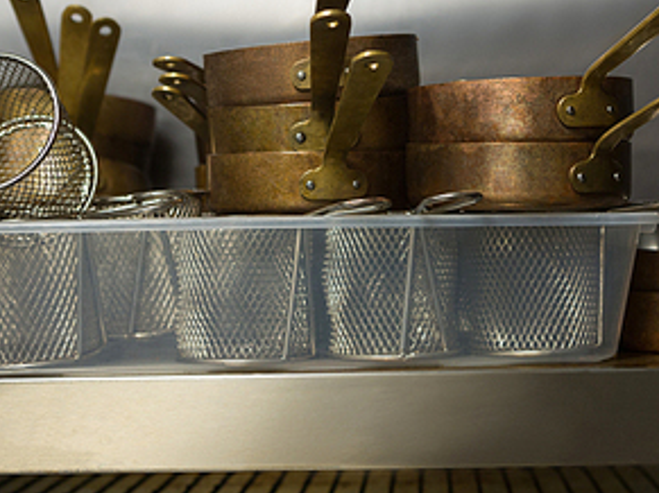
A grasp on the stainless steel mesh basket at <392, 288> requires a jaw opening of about 4.1 inches.
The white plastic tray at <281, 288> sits 34.7 inches from the camera.
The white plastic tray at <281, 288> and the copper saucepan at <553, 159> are 8.1 inches apart.
